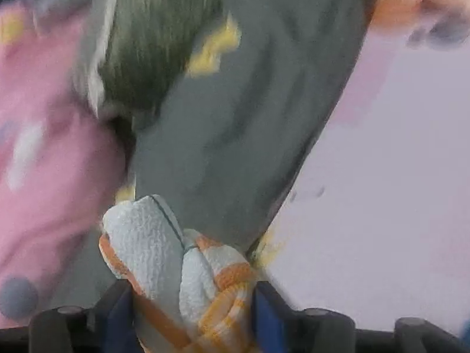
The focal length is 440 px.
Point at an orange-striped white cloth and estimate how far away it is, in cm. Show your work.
Position in the image: (191, 284)
Edge pixels: (139, 341), (252, 292)
Span in the image = sqrt((252 - 139)^2 + (341 - 292)^2) = 123 px
Physical span: about 3.6 cm
Depth = focal length * physical span / span in the image = 440 * 3.6 / 123 = 12.9 cm
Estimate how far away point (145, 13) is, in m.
0.609
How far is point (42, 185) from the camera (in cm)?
52.5
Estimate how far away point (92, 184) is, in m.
0.541
